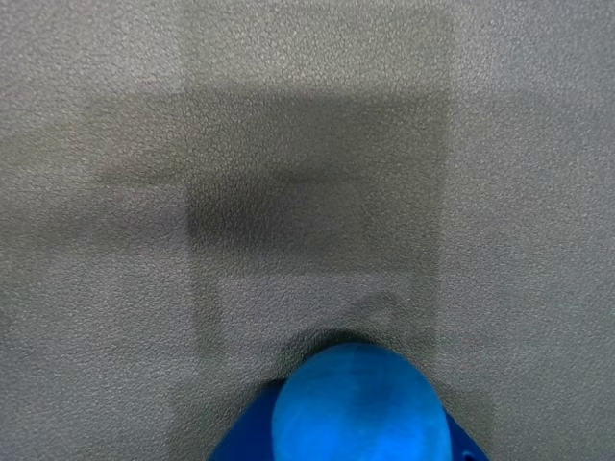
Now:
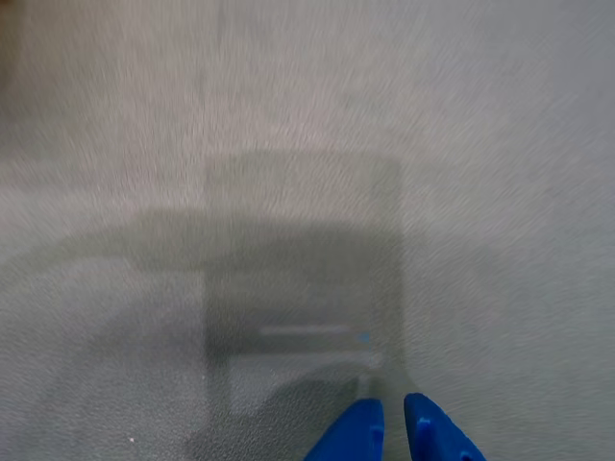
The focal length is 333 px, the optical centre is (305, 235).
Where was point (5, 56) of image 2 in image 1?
out of view
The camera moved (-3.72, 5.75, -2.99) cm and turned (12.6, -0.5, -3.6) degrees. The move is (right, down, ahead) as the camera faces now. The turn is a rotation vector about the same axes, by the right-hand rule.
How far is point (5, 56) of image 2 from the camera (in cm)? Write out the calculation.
Same point in image 1: out of view, so can't triangulate
Depth by eye ≈ 9.7 cm
